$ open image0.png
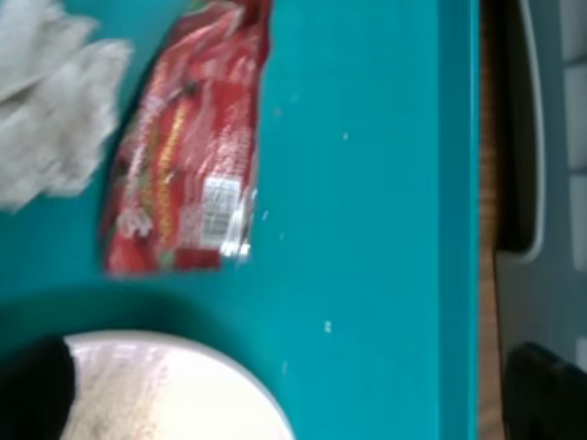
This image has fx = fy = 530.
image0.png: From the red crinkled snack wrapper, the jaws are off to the right as seen in the photo.
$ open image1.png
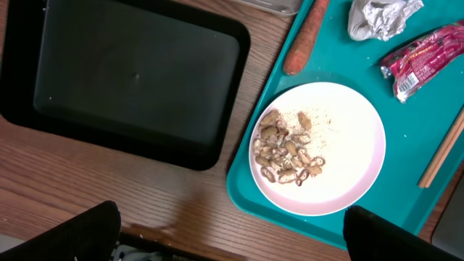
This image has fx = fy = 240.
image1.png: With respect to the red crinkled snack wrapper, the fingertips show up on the left side of the frame.
